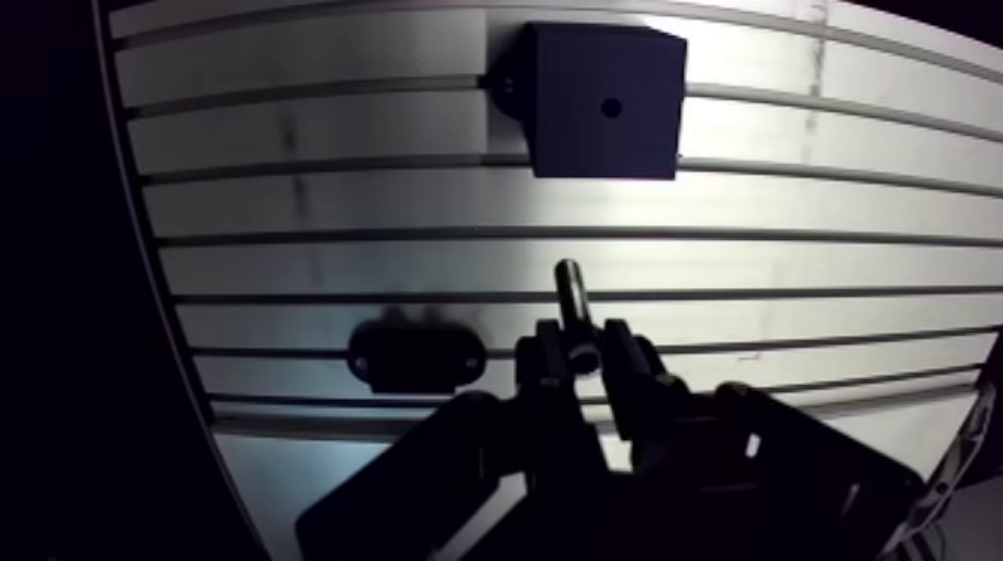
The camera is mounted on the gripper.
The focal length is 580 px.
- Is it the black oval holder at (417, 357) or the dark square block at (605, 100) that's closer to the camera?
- The dark square block
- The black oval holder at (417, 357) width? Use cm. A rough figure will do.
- 6 cm
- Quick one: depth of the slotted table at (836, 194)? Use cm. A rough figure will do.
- 36 cm
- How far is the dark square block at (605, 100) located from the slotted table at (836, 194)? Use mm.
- 218 mm
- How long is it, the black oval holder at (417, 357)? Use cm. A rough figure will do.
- 10 cm
